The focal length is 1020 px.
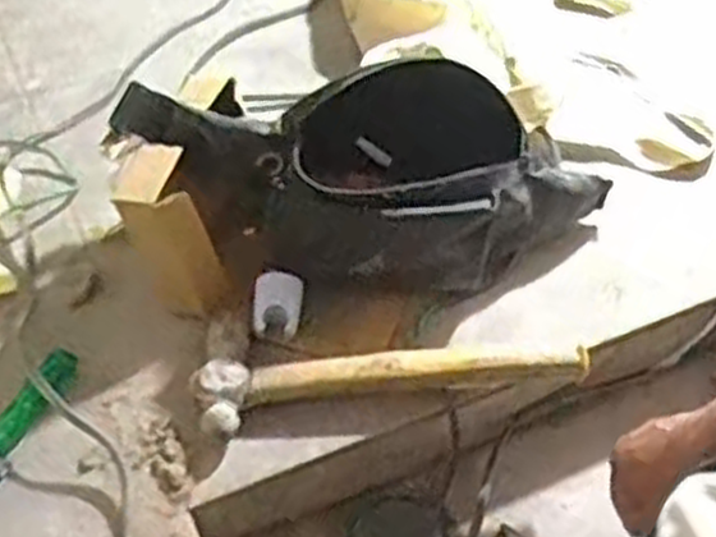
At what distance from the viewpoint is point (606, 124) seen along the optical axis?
3.292ft

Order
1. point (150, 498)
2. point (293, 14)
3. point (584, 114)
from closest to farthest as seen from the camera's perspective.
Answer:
point (150, 498), point (584, 114), point (293, 14)

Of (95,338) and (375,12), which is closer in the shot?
(95,338)

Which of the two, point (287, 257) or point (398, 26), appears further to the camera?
point (398, 26)

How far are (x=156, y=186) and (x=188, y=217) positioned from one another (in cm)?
3.9

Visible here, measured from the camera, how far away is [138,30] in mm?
1119

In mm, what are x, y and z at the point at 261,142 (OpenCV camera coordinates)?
(-79, -103, 836)

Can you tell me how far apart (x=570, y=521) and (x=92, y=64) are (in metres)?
0.665

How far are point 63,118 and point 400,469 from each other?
1.636 feet

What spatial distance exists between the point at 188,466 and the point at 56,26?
1.874 ft

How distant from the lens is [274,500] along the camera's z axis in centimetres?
81.4

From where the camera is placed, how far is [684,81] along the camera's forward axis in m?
1.073

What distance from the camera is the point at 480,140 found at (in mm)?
851

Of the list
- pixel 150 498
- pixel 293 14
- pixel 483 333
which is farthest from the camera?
pixel 293 14

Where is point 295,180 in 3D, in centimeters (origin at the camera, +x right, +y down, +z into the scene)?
(-5.0, -7.0, 81.8)

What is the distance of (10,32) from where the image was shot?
3.624 feet

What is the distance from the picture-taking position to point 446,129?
851 millimetres

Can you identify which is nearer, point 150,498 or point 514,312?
point 150,498

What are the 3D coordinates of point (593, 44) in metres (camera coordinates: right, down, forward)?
(0.258, -0.246, 1.106)

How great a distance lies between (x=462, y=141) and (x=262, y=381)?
261 millimetres

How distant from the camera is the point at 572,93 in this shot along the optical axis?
3.365ft

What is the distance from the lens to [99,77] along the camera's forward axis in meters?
1.065

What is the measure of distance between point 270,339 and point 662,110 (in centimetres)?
49.6
